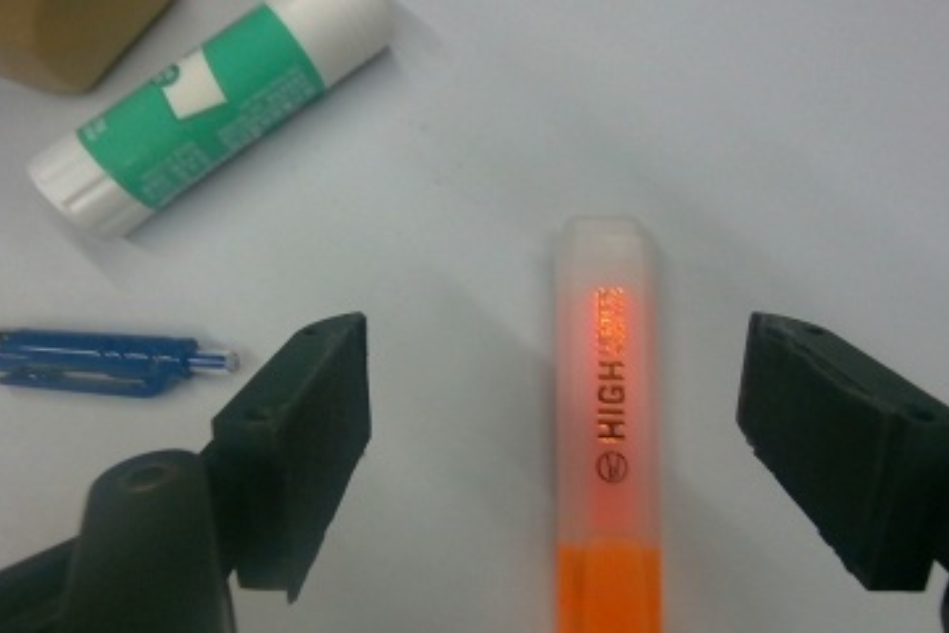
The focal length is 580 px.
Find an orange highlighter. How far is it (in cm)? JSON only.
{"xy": [610, 571], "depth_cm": 13.1}
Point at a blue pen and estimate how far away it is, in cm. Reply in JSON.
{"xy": [43, 360], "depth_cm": 14.2}
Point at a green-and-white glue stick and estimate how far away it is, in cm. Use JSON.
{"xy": [114, 172], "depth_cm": 13.7}
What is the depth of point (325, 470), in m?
0.080
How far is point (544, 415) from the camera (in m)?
0.149
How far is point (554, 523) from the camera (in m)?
0.144
